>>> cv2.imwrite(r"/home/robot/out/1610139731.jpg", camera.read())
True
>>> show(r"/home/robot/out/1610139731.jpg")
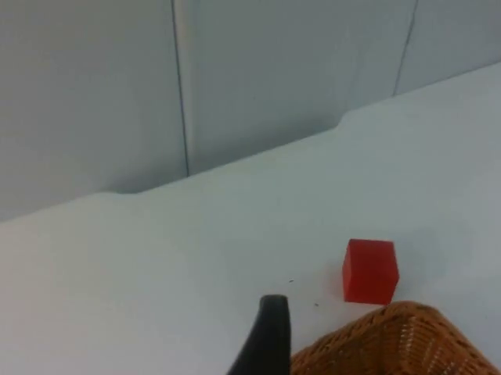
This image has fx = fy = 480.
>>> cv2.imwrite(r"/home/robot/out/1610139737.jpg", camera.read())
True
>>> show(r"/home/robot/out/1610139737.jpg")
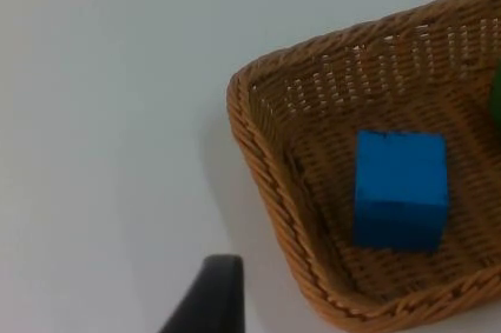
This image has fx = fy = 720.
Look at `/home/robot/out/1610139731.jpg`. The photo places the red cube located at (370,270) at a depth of 50 cm.
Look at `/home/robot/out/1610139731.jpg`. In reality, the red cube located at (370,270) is 6 cm wide.
